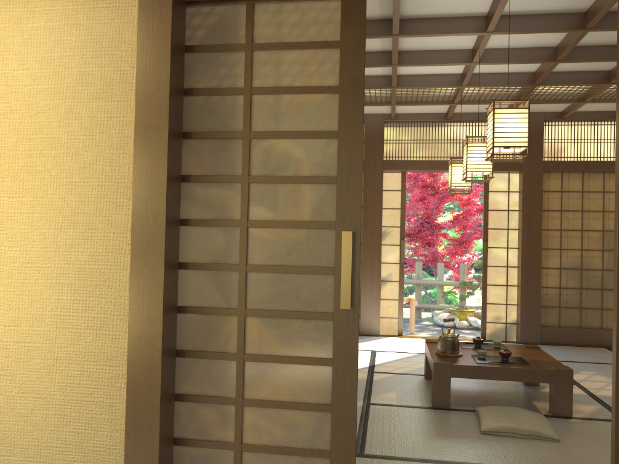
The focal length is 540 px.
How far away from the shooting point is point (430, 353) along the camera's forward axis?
4.45m

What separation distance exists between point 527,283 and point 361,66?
18.4 feet

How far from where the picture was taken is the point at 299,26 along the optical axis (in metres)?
2.16

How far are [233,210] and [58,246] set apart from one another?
2.34 ft

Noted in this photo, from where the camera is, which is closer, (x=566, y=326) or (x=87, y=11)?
(x=87, y=11)

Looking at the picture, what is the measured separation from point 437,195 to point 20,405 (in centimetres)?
852

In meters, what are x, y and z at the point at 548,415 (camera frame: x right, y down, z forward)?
(1.77, 1.36, 3.96)

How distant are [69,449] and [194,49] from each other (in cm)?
169

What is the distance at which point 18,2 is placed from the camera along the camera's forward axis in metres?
2.21

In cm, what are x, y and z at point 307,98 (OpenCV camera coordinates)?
(-1, -53, 215)

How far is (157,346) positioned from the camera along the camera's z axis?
2034 mm

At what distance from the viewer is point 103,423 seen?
2.11m

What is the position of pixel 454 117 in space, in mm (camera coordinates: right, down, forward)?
(1912, -1513, 7080)

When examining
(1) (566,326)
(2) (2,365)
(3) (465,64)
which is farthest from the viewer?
(1) (566,326)

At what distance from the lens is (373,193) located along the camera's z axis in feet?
23.7

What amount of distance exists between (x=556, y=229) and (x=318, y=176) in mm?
5759

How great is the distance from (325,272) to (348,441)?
2.18ft

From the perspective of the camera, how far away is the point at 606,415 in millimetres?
3999

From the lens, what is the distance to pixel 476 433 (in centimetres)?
354

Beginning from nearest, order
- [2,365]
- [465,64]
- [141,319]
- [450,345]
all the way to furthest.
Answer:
1. [141,319]
2. [2,365]
3. [450,345]
4. [465,64]

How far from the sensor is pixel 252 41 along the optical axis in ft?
7.17

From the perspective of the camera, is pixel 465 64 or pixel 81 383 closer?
pixel 81 383
